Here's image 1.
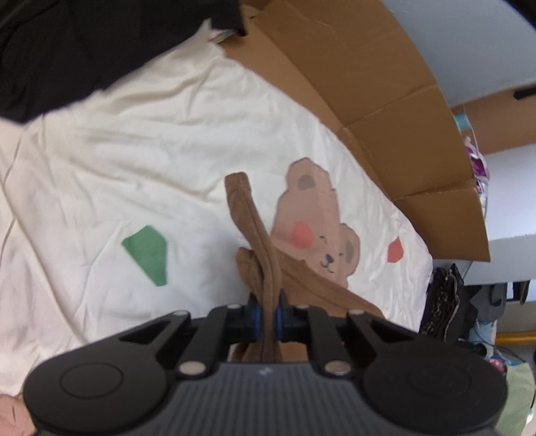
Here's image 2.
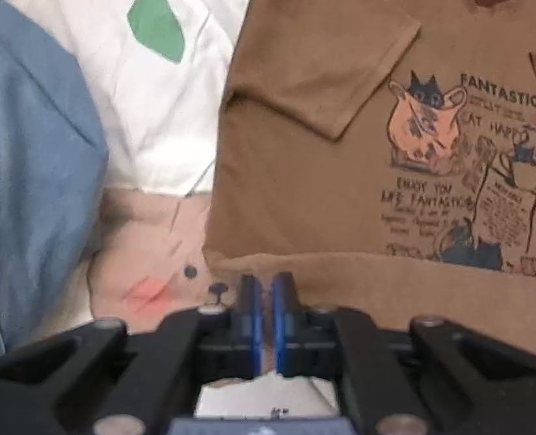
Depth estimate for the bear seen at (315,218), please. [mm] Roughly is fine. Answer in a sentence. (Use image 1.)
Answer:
The camera sees the bear seen at (315,218) at a depth of 344 mm.
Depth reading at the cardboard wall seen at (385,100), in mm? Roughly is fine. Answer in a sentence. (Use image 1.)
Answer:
The cardboard wall seen at (385,100) is at a depth of 388 mm.
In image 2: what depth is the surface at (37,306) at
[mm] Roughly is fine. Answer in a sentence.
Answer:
The z-distance from the camera to the surface at (37,306) is 315 mm.
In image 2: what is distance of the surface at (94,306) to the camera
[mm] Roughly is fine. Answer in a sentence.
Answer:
Judging by eye, the surface at (94,306) is 375 mm from the camera.
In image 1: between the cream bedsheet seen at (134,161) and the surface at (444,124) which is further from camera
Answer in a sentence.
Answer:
Comparing the cream bedsheet seen at (134,161) with the surface at (444,124), the object at greater depth is the surface at (444,124).
